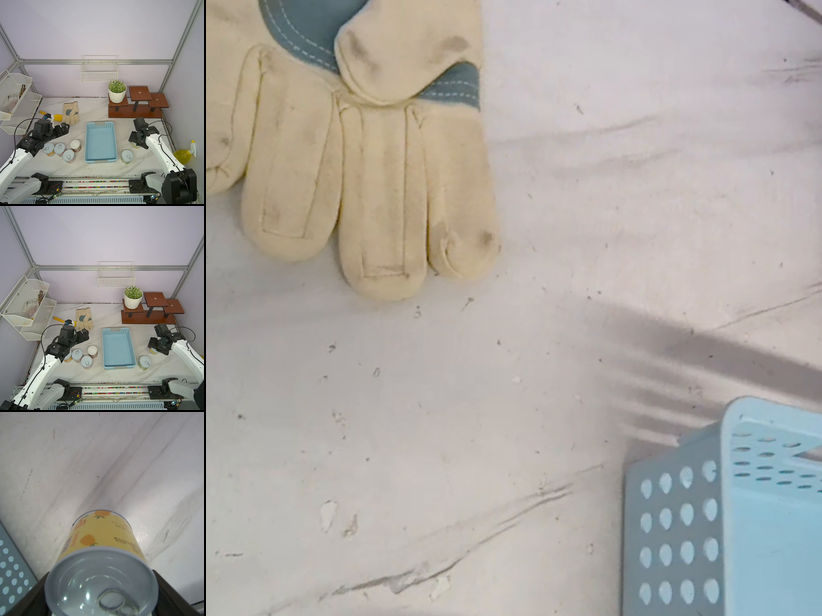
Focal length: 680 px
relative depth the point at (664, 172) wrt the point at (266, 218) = 131 mm
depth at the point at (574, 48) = 420 mm
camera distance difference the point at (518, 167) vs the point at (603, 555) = 57 mm
